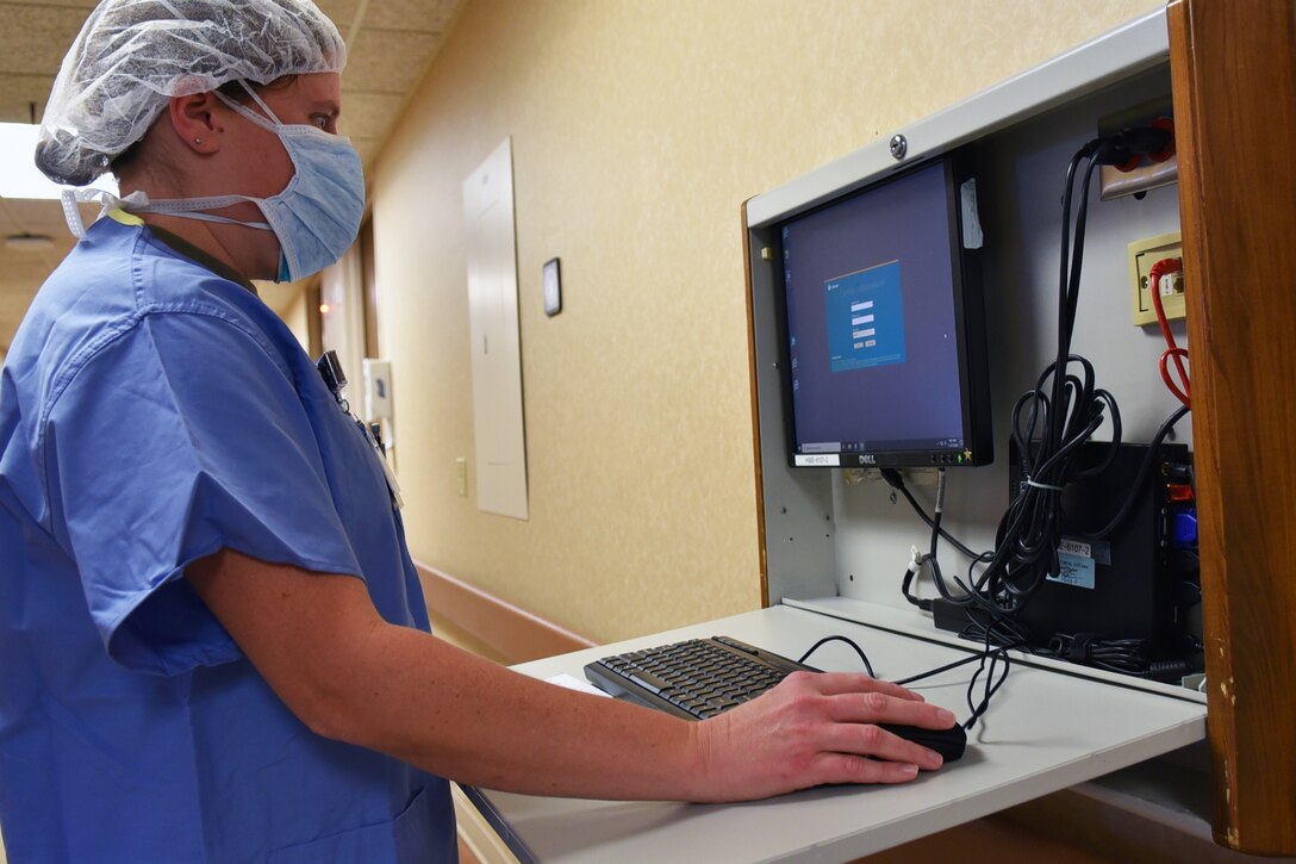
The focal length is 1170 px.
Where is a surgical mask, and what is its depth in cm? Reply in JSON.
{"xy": [290, 211], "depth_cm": 120.0}
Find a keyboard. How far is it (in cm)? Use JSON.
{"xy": [691, 675], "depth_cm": 121.4}
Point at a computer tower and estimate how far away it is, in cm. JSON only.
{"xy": [1120, 559], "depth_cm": 119.9}
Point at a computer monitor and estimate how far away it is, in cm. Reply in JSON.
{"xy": [886, 327], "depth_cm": 140.4}
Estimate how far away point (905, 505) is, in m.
1.523
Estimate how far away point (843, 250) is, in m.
1.461
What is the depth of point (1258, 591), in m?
0.990
